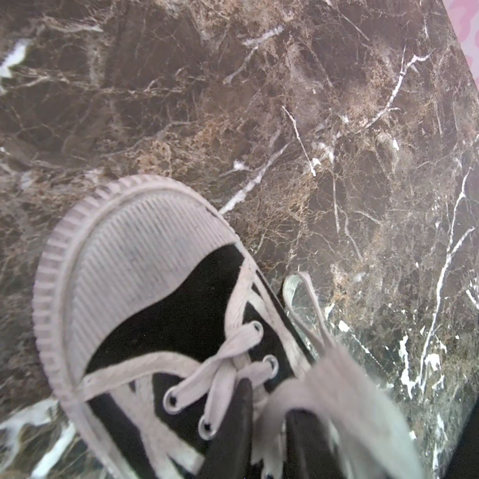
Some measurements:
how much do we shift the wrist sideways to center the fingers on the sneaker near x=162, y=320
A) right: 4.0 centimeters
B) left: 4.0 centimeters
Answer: B)
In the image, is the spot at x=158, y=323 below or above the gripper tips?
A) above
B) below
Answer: A)
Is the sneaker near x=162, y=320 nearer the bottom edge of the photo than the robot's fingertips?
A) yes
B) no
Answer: B)
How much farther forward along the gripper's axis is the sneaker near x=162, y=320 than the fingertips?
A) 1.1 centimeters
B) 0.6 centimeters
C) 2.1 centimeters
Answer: C)
